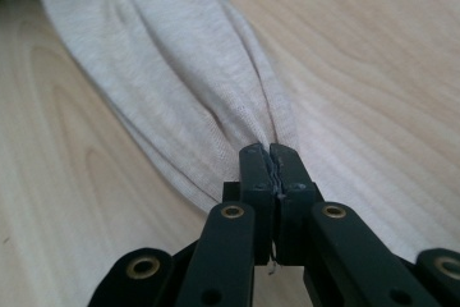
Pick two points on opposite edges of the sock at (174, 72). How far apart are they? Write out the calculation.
True size: about 7.3 cm
Edges: (120, 113), (245, 19)
Size in the image = sqrt((245 - 120)^2 + (113 - 19)^2) = 156 px
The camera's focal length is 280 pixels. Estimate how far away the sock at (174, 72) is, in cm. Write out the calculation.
Distance = focal length * true size / size in the image = 280 * 7.3 / 156 = 13.1 cm
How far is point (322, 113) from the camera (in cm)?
12.5
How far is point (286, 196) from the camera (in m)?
0.07
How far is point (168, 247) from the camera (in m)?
0.11
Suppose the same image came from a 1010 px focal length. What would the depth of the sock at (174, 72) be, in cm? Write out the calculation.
Distance = focal length * true size / size in the image = 1010 * 7.3 / 156 = 47.3 cm
